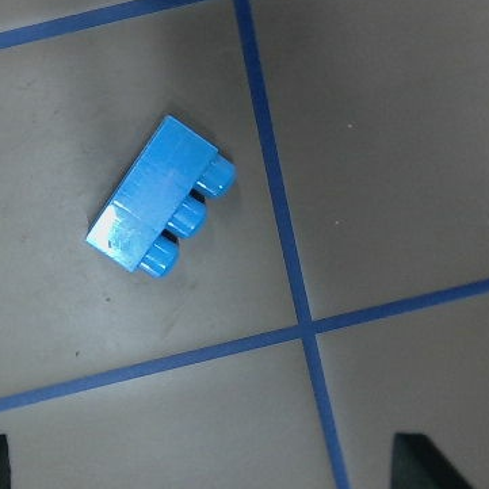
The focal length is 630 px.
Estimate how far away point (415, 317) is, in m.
0.438
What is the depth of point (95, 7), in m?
0.395
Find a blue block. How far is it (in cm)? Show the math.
Location: (153, 203)
Endpoints: (120, 263), (205, 140)
Span in pixels = sqrt((205 - 120)^2 + (263 - 140)^2) = 150 px
True span ≈ 9.2 cm
Distance = focal length * true span / span in pixels = 630 * 9.2 / 150 = 38.6 cm
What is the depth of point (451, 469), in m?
0.127
